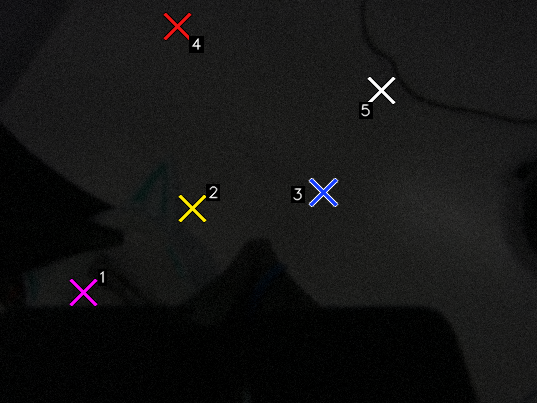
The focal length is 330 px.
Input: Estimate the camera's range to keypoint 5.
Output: Approximately 40.7 cm
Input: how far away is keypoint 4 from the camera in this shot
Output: Approximately 49.4 cm
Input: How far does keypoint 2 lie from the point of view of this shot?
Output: Approximately 43.5 cm
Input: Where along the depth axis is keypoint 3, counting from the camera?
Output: Approximately 40.0 cm
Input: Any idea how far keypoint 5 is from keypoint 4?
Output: Approximately 31.6 cm
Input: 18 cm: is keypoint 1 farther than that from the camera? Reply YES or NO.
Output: YES
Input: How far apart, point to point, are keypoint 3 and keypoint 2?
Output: Approximately 17.2 cm
